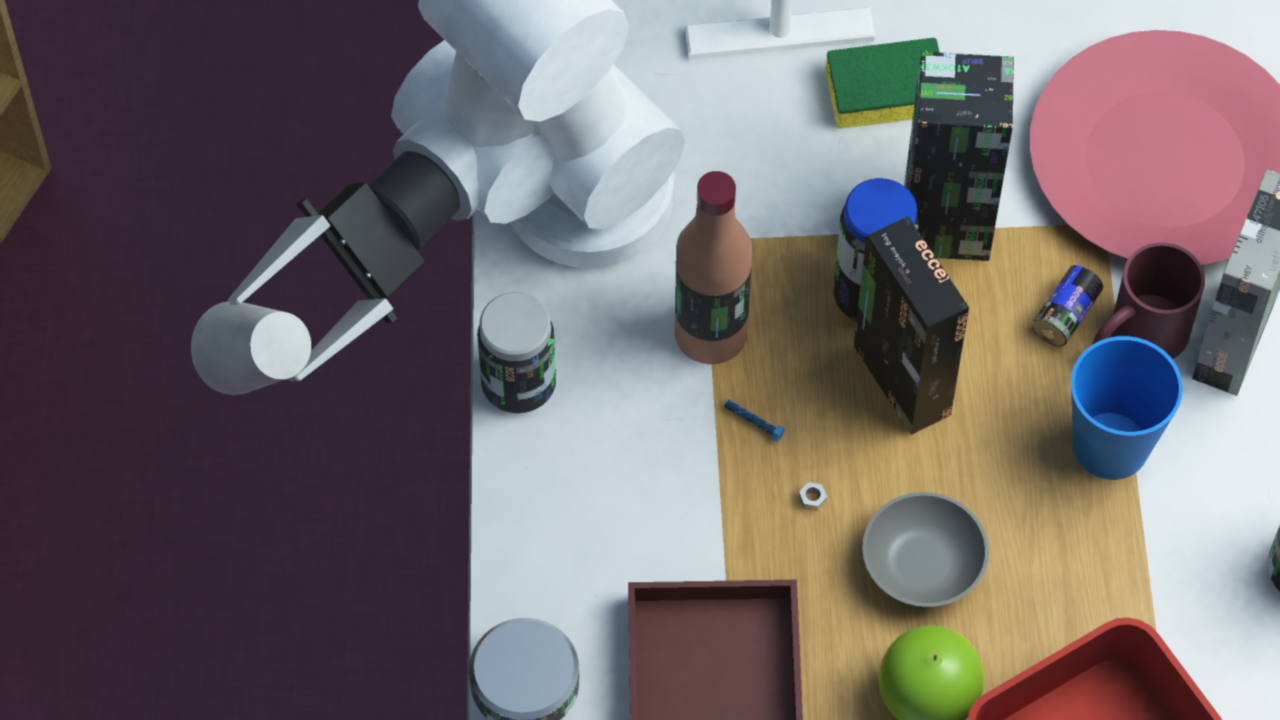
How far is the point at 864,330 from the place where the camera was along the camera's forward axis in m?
2.868

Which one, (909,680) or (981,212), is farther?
(981,212)

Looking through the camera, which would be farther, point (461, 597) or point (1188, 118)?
point (461, 597)

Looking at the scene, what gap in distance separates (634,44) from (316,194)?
3.141 ft

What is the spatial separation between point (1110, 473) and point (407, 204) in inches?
23.62

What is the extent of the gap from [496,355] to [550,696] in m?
0.276

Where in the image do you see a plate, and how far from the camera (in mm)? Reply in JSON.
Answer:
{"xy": [1157, 141], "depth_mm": 3004}

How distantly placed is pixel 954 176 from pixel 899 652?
0.393m

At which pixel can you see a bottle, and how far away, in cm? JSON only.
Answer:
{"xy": [713, 275], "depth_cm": 278.2}

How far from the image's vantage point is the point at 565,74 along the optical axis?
2.651 metres

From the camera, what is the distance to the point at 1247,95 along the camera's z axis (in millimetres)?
3014

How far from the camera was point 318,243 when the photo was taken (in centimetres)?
391.0

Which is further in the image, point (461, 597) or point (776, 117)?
point (461, 597)

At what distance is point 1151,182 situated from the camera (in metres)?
2.985

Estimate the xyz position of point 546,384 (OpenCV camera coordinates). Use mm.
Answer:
(-75, 20, 2859)

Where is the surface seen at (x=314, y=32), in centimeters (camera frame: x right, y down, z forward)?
(-36.9, -37.2, 404.0)

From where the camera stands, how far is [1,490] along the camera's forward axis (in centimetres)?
376.8

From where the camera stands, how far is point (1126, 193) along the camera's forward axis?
2980mm

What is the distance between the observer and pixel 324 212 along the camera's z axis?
2.783 metres
